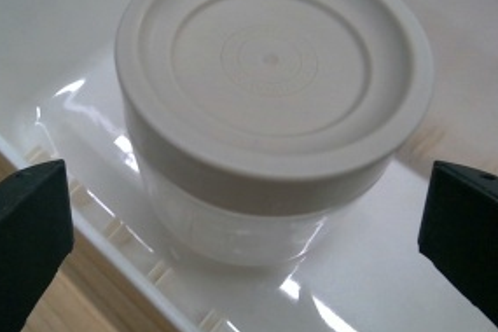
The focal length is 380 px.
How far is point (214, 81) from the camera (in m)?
0.095
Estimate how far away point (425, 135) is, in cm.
17.3
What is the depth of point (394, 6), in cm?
10.2
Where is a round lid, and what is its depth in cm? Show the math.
Pixel: (275, 62)
Edges: (117, 63), (430, 63)
Span in the image = 430 - 117 = 313 px
Actual span: about 7.6 cm
Depth = focal length * actual span / span in the image = 380 * 7.6 / 313 = 9.2 cm
